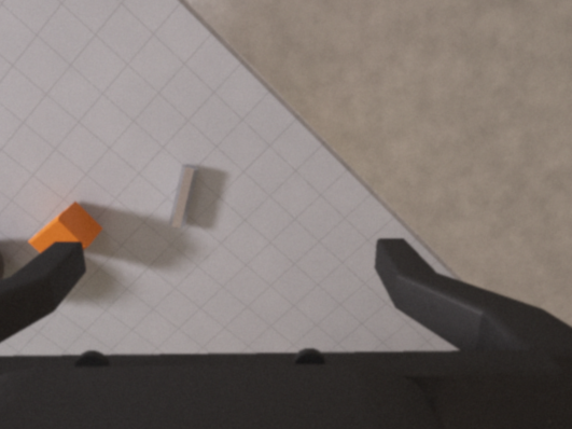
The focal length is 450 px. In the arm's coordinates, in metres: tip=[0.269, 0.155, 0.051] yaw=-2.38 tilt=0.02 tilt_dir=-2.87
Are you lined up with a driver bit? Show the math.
Driver bit: at (183, 195)
Where the gripper would land: (239, 165)
Error right in the image ≈ -0.028 m
Error up in the image ≈ -0.013 m
Image right, in the arm's axes = (cos(yaw), sin(yaw)) = (cos(-2.38), sin(-2.38)) = (-0.724, -0.690)
Image up, in the arm's axes = (-sin(yaw), cos(yaw)) = (0.690, -0.724)
Move = error right × image right + error up × image up = -0.028 × (-0.724, -0.690) + (-0.013) × (0.690, -0.724) = (0.011, 0.029) m
New position = tip + move = (0.269, 0.155) + (0.011, 0.029) = (0.280, 0.184) m
Length of the move = √(0.011² + 0.029²) = 0.031 m
Lined up (within 0.02 m)? 0.031 ≥ 0.02, so no
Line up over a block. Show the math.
Block: at (68, 229)
Where the gripper would land: (239, 165)
Error right in the image ≈ -0.081 m
Error up in the image ≈ -0.025 m
Image right, in the arm's axes = (cos(yaw), sin(yaw)) = (cos(-2.38), sin(-2.38)) = (-0.724, -0.690)
Image up, in the arm's axes = (-sin(yaw), cos(yaw)) = (0.690, -0.724)
Move = error right × image right + error up × image up = -0.081 × (-0.724, -0.690) + (-0.025) × (0.690, -0.724) = (0.041, 0.074) m
New position = tip + move = (0.269, 0.155) + (0.041, 0.074) = (0.310, 0.229) m
Length of the move = √(0.041² + 0.074²) = 0.085 m
Lined up before the move (within 0.02 m)? 0.085 ≥ 0.02, so no
